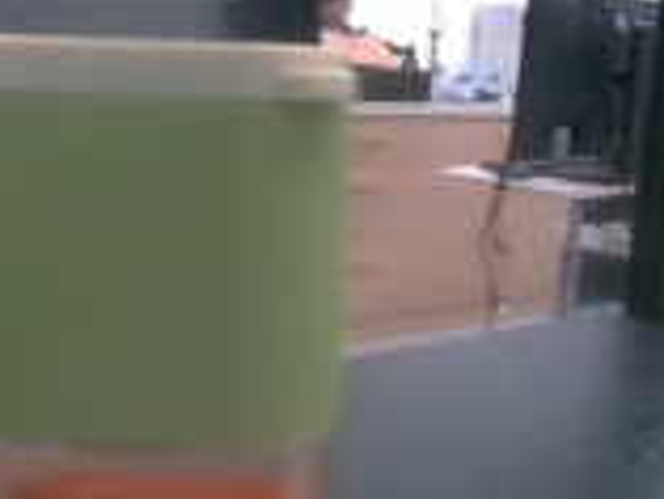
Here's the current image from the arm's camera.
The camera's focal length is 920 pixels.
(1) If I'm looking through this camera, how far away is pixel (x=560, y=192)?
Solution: ~1.93m
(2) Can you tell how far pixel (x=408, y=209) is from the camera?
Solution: ~3.06m
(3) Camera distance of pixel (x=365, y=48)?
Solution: ~3.06m
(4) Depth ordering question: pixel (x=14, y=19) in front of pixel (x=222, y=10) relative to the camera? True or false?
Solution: true
